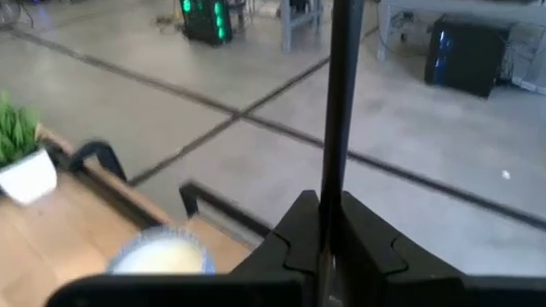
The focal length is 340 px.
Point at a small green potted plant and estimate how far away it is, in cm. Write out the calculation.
Position in the image: (5, 155)
Edges: (11, 105), (11, 198)
Span in pixels = 198 - 105 = 93 px
True span ~ 13.4 cm
Depth = focal length * true span / span in pixels = 340 * 13.4 / 93 = 49.0 cm
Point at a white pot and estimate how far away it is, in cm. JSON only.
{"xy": [26, 179], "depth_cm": 48.4}
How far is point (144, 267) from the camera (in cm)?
19.6
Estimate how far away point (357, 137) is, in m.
2.04
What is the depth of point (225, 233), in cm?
25.1
